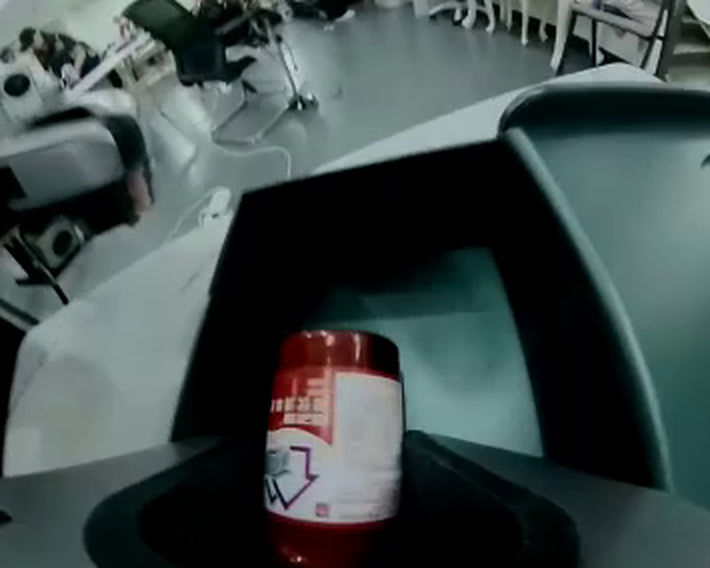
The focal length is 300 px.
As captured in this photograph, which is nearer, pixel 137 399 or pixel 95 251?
pixel 137 399

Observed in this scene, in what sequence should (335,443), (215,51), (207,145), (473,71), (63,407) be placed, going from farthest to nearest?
(207,145)
(473,71)
(215,51)
(63,407)
(335,443)

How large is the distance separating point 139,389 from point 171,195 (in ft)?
6.16

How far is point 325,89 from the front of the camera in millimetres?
1854

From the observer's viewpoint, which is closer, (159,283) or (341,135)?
(159,283)

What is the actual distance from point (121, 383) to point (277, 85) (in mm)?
2384

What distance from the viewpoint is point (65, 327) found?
0.24 m

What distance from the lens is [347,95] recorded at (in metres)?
1.74

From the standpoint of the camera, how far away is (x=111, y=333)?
214 millimetres

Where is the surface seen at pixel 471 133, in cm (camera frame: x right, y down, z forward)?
(8.7, -11.3, 20.8)

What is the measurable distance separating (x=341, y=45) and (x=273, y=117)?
3.889ft

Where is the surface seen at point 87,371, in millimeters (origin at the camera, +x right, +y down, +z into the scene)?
(-231, 75, 201)

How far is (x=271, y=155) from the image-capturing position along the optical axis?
157.5 cm

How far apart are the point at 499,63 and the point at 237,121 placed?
177.7cm

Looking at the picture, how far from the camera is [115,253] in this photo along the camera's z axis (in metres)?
1.54

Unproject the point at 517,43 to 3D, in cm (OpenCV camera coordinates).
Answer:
(117.5, -171.1, 170.8)

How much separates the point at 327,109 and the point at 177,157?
112.3cm

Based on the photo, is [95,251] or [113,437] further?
[95,251]

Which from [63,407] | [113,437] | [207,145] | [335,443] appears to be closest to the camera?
[335,443]

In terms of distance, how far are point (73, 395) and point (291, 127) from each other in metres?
1.83

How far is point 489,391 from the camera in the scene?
0.13 metres

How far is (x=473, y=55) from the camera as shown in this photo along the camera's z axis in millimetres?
1716

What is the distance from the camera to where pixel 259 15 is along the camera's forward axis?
126.2 centimetres
